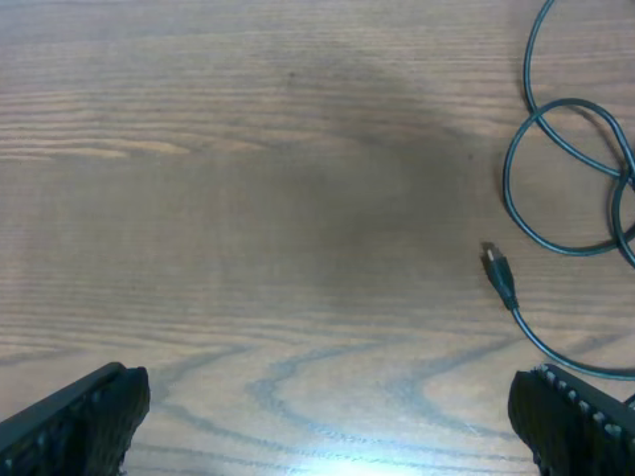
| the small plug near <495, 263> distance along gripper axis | 0.24 meters |
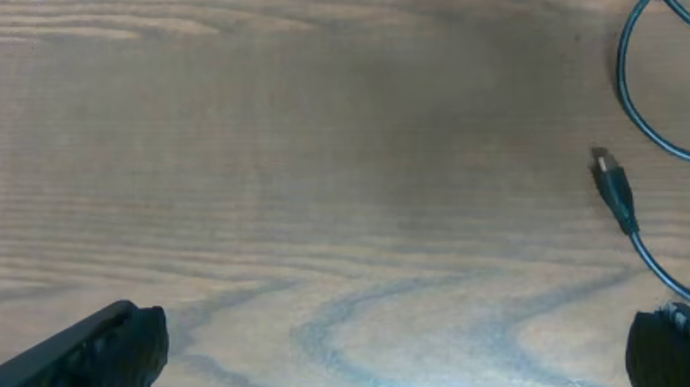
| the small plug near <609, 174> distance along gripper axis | 0.24 meters |
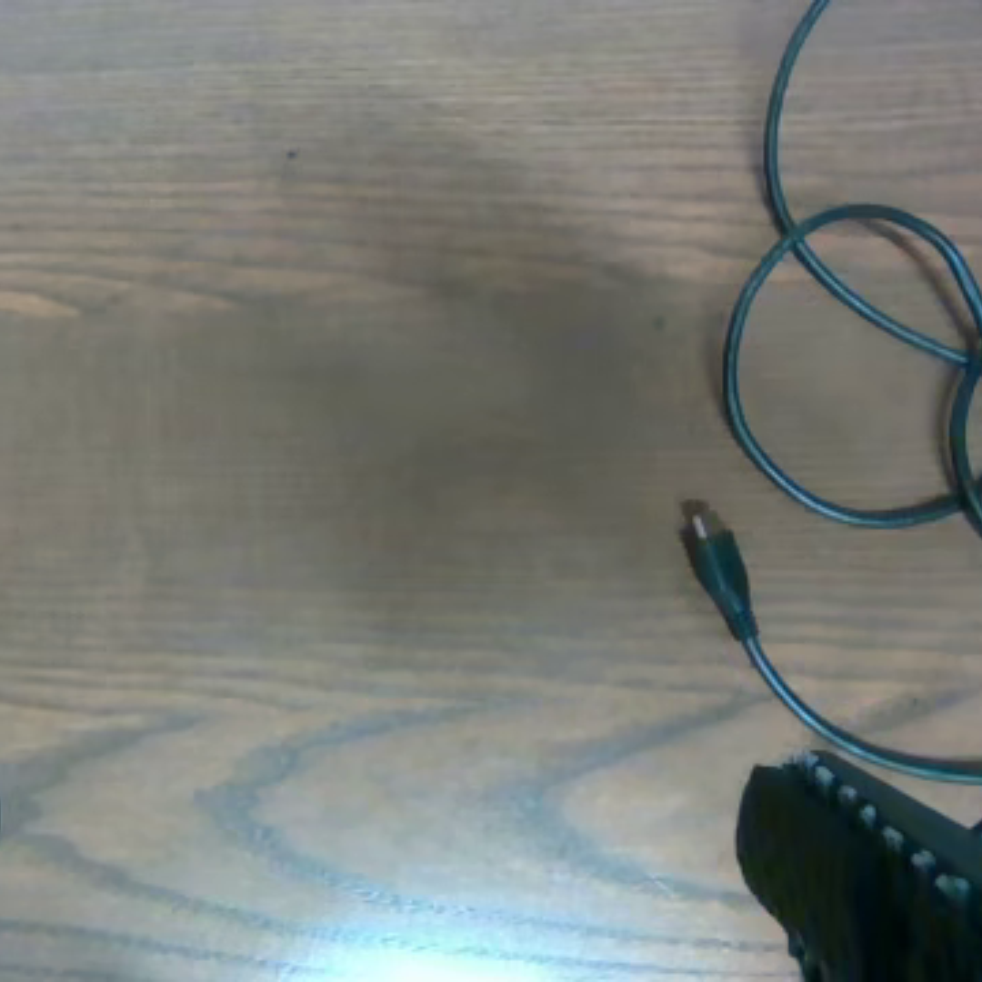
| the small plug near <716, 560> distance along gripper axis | 0.23 meters |
